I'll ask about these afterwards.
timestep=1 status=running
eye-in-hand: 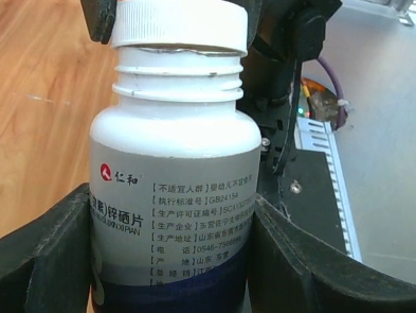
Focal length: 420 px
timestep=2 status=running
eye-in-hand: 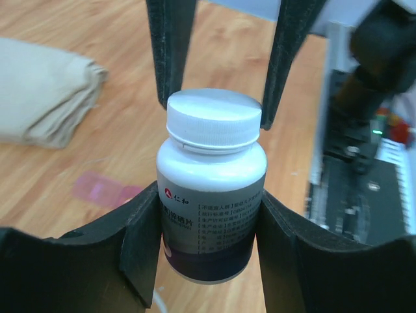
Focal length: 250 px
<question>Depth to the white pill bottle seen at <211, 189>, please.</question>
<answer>9.5 centimetres.</answer>
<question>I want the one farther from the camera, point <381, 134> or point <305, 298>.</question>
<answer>Point <381, 134>.</answer>
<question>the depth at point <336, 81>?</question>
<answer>42.8 centimetres.</answer>
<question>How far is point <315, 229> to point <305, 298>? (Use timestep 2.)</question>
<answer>2.4 centimetres.</answer>
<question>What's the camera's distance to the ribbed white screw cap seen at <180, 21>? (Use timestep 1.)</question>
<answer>9.8 centimetres.</answer>
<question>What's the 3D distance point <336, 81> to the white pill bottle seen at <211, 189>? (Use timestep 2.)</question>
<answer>42.0 centimetres.</answer>
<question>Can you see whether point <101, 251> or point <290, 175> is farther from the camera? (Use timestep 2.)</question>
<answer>Point <290, 175>.</answer>
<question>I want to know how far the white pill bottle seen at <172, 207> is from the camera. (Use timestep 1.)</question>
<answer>10.3 centimetres.</answer>
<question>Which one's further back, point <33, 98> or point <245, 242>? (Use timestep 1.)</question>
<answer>Point <33, 98>.</answer>
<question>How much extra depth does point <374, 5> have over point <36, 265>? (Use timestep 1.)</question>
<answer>60.6 centimetres.</answer>
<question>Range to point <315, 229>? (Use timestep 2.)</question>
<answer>8.5 centimetres.</answer>
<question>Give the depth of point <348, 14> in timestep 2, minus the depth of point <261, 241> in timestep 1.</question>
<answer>44.1 centimetres.</answer>
